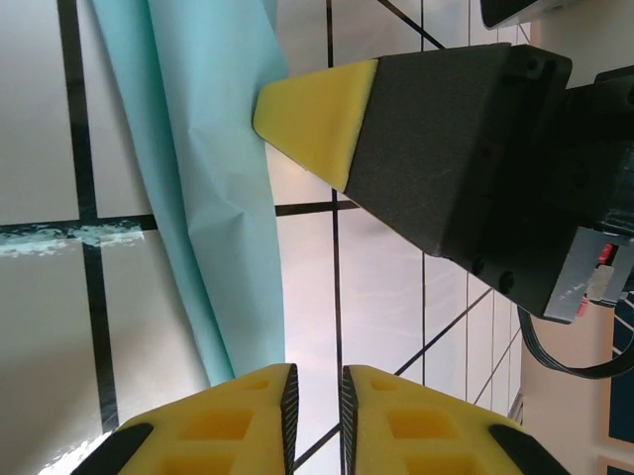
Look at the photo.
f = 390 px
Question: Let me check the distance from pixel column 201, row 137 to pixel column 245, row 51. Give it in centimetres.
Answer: 3.3 cm

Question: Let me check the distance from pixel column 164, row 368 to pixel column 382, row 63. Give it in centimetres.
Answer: 9.9 cm

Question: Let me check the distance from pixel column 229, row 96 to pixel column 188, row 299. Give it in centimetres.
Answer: 6.1 cm

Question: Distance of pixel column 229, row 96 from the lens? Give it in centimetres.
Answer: 11.7 cm

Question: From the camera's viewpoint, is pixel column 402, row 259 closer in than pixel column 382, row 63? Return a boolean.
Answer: false

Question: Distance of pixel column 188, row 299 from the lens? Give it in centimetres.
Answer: 11.1 cm

